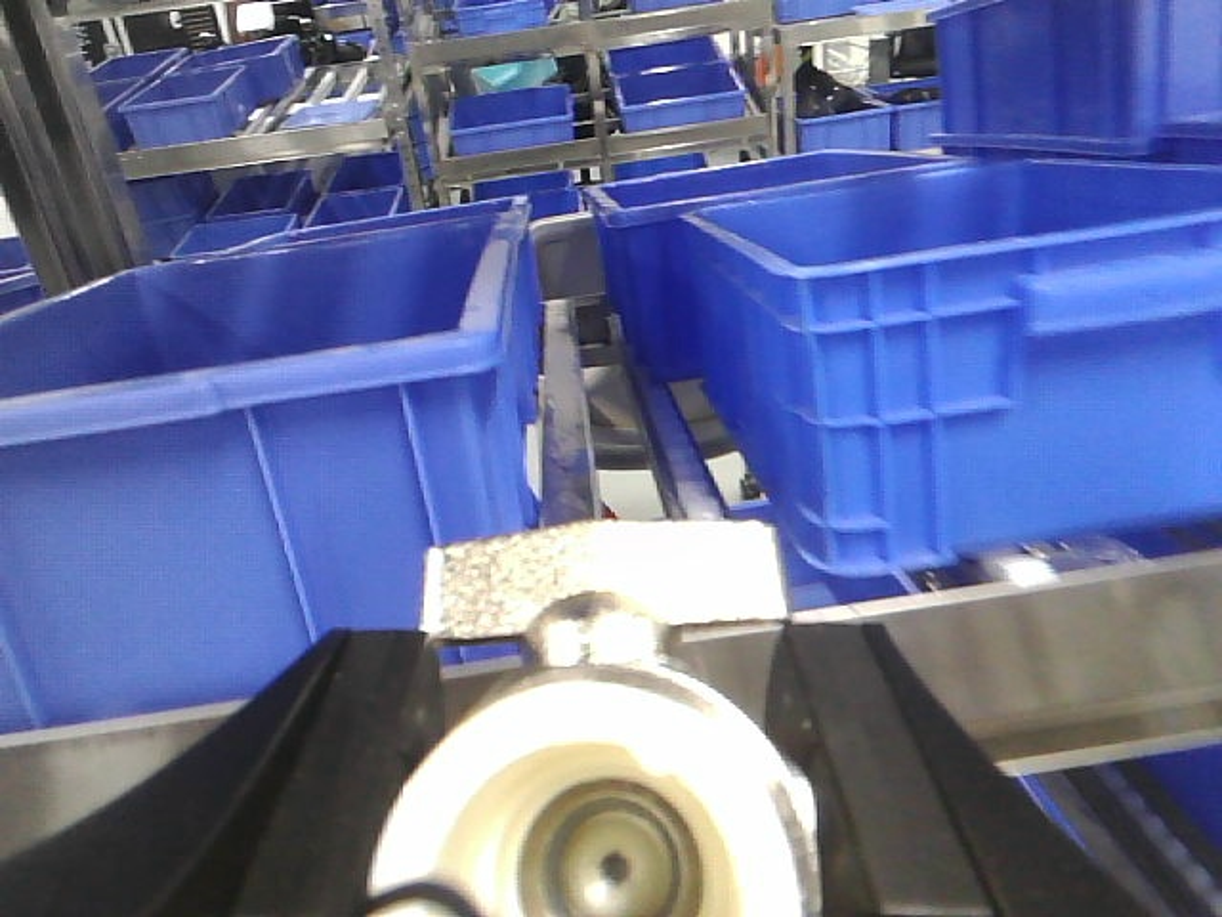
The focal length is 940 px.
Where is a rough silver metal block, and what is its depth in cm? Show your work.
Location: (602, 575)
Endpoints: (424, 587), (780, 564)
Apparent size = sqrt((780 - 424)^2 + (587 - 564)^2) = 357 px
Actual size: about 4.1 cm
Distance = focal length * actual size / apparent size = 940 * 4.1 / 357 = 10.8 cm
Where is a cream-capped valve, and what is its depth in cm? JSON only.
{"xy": [602, 849], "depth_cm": 9.1}
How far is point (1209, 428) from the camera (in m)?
0.46
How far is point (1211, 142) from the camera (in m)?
0.75
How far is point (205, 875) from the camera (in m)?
0.07
